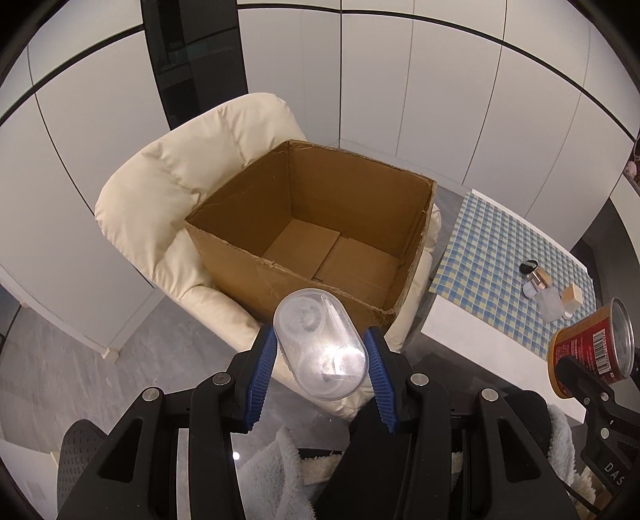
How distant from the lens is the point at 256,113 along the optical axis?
46.1cm

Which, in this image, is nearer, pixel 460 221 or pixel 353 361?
pixel 353 361

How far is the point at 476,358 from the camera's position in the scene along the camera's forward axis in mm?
355

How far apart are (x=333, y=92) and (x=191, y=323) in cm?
148.1

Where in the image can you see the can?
(592, 352)

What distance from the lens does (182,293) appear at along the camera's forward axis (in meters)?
0.366

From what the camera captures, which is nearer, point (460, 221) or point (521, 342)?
point (521, 342)

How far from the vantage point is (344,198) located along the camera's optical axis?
481 millimetres

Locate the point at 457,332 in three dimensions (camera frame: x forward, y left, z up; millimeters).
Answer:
(386, -254, -113)

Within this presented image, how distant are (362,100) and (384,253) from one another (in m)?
1.238

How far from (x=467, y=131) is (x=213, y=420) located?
149.8 cm

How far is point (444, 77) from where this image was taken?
2.779ft

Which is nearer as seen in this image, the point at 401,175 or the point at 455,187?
the point at 401,175

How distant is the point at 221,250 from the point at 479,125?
4.544 ft

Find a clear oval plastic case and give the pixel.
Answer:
[320, 344]

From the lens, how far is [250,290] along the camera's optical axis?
0.340 meters

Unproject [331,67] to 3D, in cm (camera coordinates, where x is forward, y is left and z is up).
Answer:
(106.4, -7.5, 118.1)

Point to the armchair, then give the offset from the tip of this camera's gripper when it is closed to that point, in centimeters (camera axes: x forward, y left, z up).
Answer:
(168, 192), offset (22.9, 26.5, 17.3)

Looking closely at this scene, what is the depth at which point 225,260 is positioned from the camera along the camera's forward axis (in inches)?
12.09

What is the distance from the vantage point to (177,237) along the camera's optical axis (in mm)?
381
